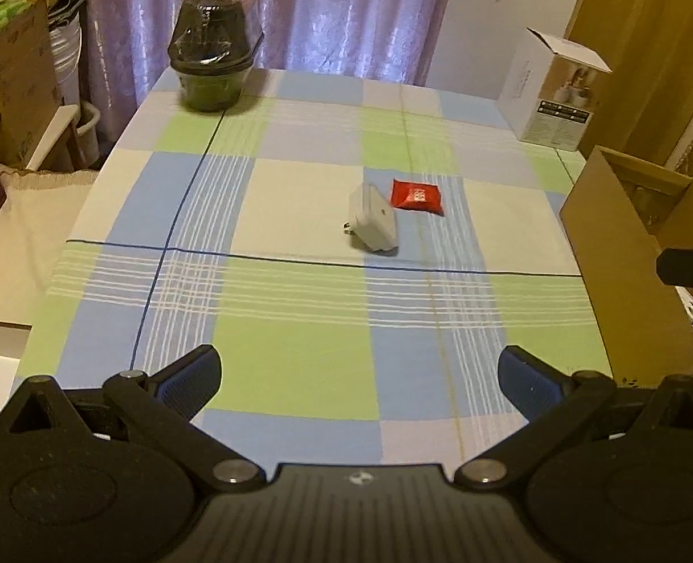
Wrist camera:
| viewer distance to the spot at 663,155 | 90.9 cm |
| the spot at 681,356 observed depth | 30.2 cm |
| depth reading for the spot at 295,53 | 149.3 cm |
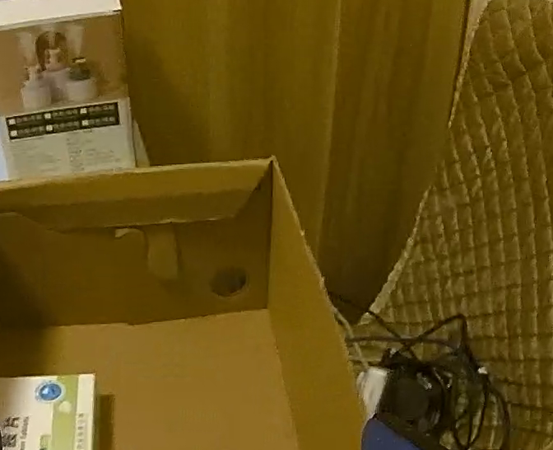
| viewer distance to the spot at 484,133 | 73.9 cm |
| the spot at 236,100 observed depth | 78.8 cm |
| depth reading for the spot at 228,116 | 79.7 cm |
